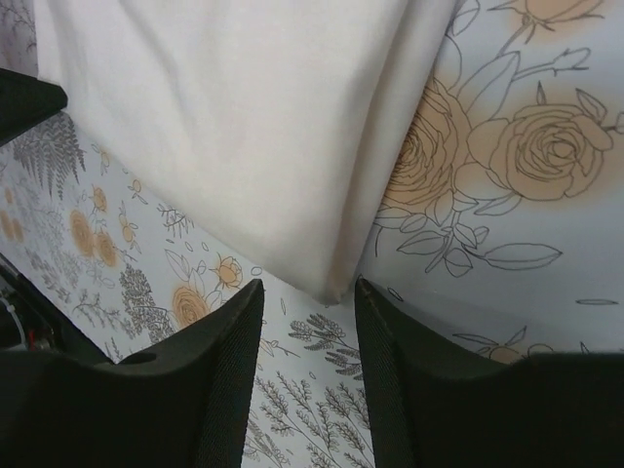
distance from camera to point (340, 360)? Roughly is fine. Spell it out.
one hundred sixty-nine millimetres
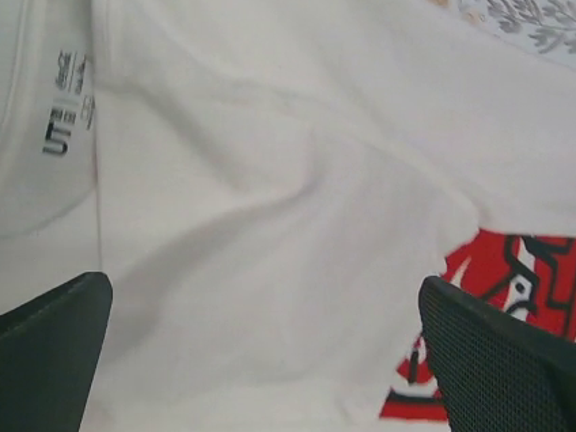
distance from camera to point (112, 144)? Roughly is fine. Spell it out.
two hundred fifty-one millimetres
